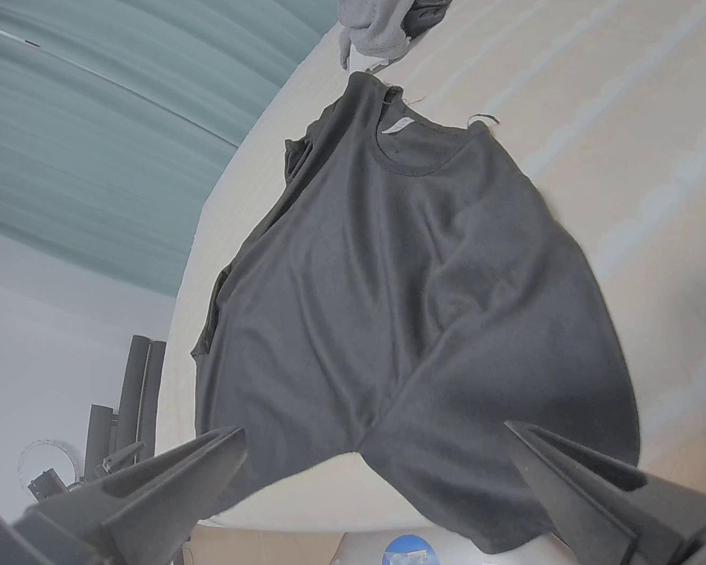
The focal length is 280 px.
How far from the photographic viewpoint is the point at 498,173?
0.546 feet

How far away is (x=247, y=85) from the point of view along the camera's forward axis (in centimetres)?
126.9

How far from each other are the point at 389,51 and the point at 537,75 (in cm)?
24.6

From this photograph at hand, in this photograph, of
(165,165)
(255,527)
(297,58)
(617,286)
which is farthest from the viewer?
(165,165)

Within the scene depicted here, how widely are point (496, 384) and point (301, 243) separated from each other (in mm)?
271

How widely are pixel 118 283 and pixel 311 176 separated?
264.3cm

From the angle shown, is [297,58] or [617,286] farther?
[297,58]

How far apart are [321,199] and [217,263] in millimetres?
430

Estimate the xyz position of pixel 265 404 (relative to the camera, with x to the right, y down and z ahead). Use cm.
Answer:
(-9.5, 13.0, 27.9)

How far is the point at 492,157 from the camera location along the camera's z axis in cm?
17.2

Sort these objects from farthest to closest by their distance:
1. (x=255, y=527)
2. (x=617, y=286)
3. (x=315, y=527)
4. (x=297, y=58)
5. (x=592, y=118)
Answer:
(x=297, y=58), (x=255, y=527), (x=315, y=527), (x=592, y=118), (x=617, y=286)

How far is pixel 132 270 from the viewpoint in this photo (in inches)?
80.30

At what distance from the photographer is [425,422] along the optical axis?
0.144 m

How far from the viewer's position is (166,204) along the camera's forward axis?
1.684 metres

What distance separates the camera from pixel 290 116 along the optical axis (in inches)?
26.31

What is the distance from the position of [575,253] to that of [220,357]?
47.1cm

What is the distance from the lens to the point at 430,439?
13.9 centimetres

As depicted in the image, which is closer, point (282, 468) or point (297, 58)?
point (282, 468)

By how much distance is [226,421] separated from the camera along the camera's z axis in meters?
0.341

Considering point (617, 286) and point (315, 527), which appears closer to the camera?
point (617, 286)

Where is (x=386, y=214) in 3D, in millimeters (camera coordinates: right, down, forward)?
(28, -58, 231)

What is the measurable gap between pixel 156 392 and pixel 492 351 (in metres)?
2.527

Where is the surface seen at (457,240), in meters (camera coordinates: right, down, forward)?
(0.067, -0.028, 0.171)
